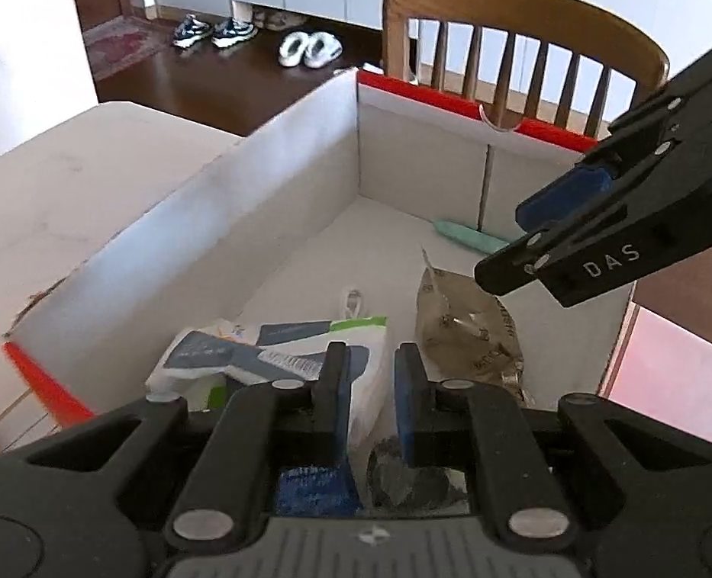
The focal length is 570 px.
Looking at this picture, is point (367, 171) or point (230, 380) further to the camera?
point (367, 171)

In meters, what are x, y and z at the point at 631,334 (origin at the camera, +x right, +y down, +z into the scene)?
(0.179, 0.033, 0.343)

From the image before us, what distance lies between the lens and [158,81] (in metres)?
2.21

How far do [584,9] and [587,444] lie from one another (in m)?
0.79

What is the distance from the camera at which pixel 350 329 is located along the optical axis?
11.46 inches

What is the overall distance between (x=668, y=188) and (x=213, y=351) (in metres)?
0.20

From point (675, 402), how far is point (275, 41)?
2.48m

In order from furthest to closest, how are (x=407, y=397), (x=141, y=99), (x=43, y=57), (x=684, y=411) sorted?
(x=141, y=99), (x=43, y=57), (x=684, y=411), (x=407, y=397)

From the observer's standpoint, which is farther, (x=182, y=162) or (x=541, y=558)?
(x=182, y=162)

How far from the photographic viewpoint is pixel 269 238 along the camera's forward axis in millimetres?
357

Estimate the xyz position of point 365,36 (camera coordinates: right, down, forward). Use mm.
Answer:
(34, -1048, 2224)

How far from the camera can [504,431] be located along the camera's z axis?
83 millimetres

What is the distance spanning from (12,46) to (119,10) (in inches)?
82.64

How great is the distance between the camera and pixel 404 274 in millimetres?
381

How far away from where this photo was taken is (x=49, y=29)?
103.6cm

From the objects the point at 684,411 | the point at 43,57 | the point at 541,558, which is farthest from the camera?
the point at 43,57

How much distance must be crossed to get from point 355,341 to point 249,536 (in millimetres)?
219

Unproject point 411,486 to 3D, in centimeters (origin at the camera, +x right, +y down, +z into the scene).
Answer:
(2.4, 8.9, 24.6)

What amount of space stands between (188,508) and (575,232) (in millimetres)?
164

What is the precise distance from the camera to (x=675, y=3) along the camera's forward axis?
1365mm

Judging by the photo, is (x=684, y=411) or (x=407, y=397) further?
(x=684, y=411)

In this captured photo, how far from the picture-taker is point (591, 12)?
68.7 cm

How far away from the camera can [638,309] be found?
0.36m
